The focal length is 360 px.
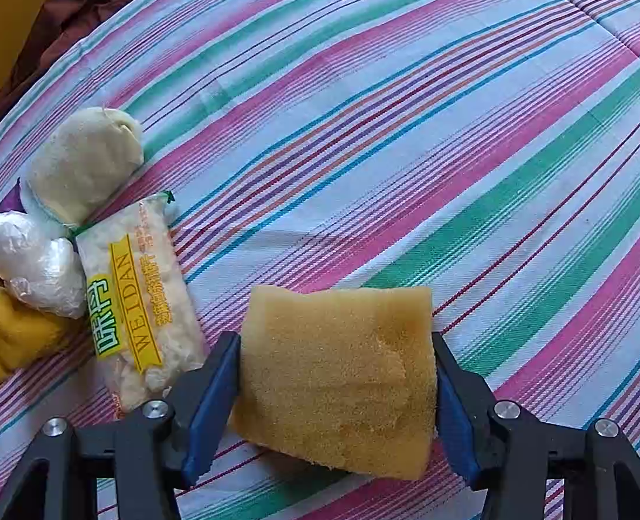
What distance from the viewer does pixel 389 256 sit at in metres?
0.141

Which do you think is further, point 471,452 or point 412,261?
point 412,261

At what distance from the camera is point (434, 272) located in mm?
135

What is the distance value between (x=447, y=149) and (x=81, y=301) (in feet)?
0.611

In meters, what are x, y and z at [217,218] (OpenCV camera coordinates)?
(-0.047, -0.019, 0.159)

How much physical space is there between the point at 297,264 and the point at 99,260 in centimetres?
9.2

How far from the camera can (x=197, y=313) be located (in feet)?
0.489

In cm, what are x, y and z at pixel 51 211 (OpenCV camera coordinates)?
(-13.8, -2.3, 14.7)

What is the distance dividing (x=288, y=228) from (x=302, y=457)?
3.60 inches

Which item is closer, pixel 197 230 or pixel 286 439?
pixel 286 439

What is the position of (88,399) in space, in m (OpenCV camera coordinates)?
(-0.118, 0.072, 0.146)

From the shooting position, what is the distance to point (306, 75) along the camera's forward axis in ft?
0.573

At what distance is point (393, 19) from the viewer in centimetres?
18.0

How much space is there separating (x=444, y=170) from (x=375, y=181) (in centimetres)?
3.1

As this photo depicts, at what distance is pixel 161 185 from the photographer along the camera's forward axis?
6.79 inches

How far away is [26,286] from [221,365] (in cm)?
10.7

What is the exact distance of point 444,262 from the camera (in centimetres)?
13.6

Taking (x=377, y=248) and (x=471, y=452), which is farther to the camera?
(x=377, y=248)

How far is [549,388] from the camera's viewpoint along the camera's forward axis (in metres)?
0.113

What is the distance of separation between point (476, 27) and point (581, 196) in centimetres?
11.9

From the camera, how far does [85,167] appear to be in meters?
0.150

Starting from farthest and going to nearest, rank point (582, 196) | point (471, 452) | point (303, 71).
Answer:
point (303, 71), point (582, 196), point (471, 452)

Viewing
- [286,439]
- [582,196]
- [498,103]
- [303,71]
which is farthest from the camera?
[303,71]
